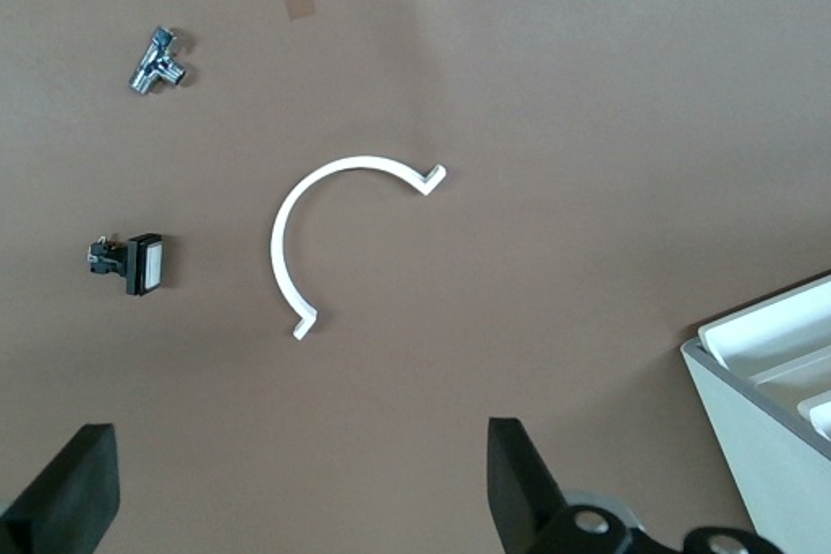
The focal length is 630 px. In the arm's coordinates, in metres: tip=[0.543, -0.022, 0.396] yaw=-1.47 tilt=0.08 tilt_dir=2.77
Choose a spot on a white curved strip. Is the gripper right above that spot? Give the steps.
White curved strip: at (378, 164)
Where the gripper would land: (349, 196)
Gap right in the picture ≈ 0.026 m
Gap up in the picture ≈ 0.029 m
Picture right, in the arm's axes = (cos(yaw), sin(yaw)) = (cos(-1.47), sin(-1.47)) = (0.101, -0.995)
Picture up, in the arm's axes = (-sin(yaw), cos(yaw)) = (0.995, 0.101)
Move = gap right × picture right + gap up × picture up = 0.026 × (0.101, -0.995) + 0.029 × (0.995, 0.101) = (0.031, -0.023) m
New position = tip + move = (0.543, -0.022) + (0.031, -0.023) = (0.574, -0.045) m
Distance to move = √(0.031² + (-0.023)²) = 0.039 m
Lined up (within 0.02 m)? 0.039 ≥ 0.02, so no
